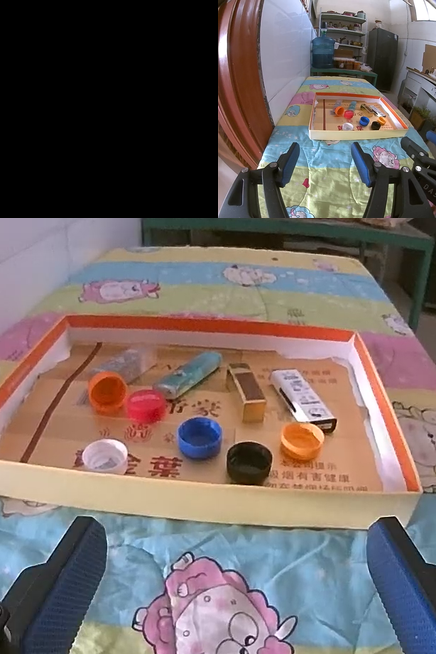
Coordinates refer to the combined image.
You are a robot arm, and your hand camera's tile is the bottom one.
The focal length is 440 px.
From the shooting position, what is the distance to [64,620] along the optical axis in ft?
0.274

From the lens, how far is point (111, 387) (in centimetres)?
32.6

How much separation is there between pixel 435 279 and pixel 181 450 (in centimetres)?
208.3

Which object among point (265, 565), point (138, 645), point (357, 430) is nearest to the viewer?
point (138, 645)

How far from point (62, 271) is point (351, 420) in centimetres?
52.6

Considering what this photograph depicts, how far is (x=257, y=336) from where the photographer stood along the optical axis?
42.0cm

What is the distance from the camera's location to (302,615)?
0.207 metres

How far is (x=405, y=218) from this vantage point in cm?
107.1

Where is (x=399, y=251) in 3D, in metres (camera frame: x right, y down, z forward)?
(1.018, -1.026, 2.150)

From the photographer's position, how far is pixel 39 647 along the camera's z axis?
0.071 meters

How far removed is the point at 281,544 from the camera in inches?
9.52

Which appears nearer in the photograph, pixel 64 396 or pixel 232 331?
pixel 64 396

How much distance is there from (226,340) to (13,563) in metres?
0.289

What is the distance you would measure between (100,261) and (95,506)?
0.600 meters

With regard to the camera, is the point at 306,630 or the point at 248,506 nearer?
the point at 306,630

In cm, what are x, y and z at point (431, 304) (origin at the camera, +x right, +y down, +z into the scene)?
(108.3, -66.0, 196.6)

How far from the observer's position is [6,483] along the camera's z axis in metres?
0.254
